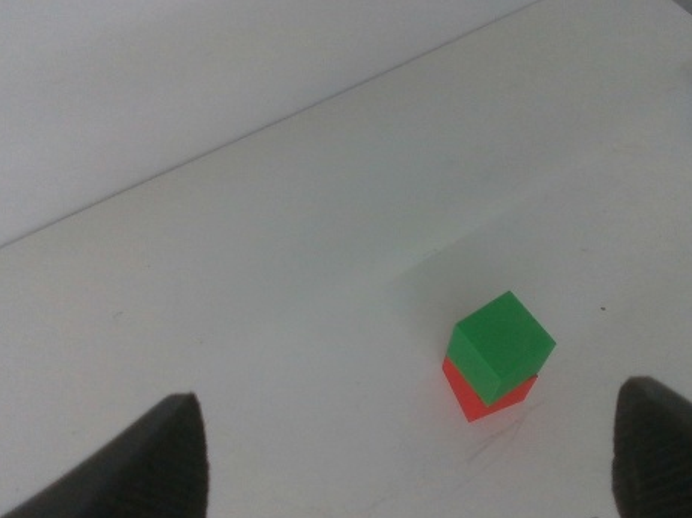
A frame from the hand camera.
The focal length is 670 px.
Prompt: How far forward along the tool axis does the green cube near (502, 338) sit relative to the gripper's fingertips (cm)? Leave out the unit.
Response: 31.0

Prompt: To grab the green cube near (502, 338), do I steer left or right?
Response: right

